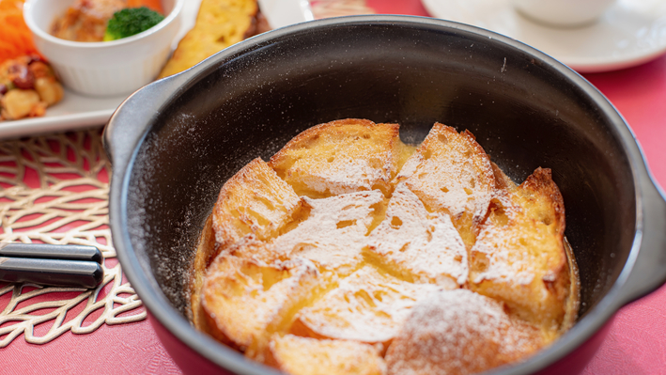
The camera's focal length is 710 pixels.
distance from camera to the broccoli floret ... 35 centimeters
